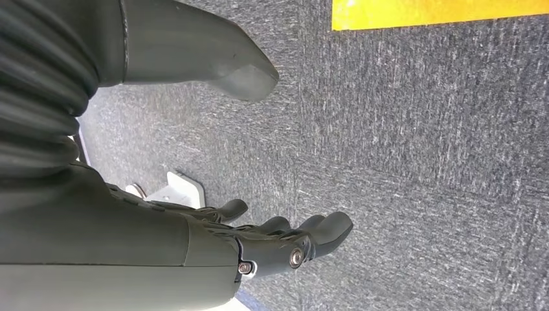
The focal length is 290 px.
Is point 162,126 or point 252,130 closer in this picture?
point 252,130

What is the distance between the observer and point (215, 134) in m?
0.964

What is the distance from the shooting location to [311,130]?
2.261 ft

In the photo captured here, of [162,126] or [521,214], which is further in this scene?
[162,126]

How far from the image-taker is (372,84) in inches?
22.11

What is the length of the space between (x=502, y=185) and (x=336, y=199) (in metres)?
0.322

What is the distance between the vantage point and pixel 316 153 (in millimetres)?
697

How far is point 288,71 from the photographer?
699 millimetres

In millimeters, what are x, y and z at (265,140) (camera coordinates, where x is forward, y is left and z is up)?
(806, 27, 38)

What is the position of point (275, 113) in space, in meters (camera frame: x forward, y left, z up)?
(0.758, -0.002, 0.106)

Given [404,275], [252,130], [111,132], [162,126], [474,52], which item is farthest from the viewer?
[111,132]

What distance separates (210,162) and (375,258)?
619 mm

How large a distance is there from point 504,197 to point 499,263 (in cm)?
11.4

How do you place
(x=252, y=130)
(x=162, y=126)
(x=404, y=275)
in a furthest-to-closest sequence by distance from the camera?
(x=162, y=126), (x=252, y=130), (x=404, y=275)

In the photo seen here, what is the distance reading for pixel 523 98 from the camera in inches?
16.05

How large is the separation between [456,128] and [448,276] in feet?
0.907

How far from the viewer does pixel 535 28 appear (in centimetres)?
38.6

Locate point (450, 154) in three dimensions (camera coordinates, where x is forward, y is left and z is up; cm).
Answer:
(48.8, -29.8, 0.0)

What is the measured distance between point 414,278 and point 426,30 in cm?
46.9

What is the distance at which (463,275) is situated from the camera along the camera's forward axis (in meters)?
0.515

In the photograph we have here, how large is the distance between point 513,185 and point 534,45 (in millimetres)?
201

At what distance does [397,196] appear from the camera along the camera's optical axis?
574 millimetres
